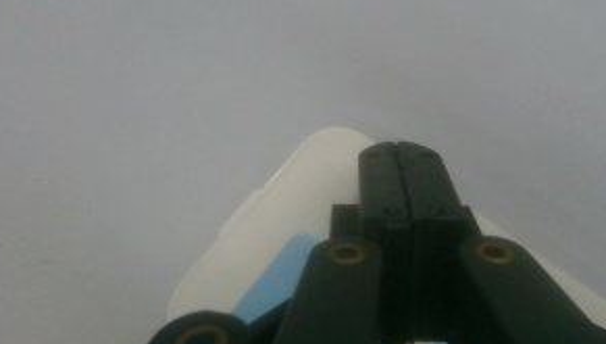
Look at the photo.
Estimate the distance between the camera and pixel (223, 13). 18.3 cm
From where this photo was taken, how far away is pixel (336, 222)? 8.9 cm
Guess how far pixel (30, 13) is from the lens. 18.7 cm
What depth does the camera see pixel (244, 99) at? 16.8 cm
If you stretched a string from pixel (269, 280) straight to pixel (30, 13), how long would it be? 15.1 cm
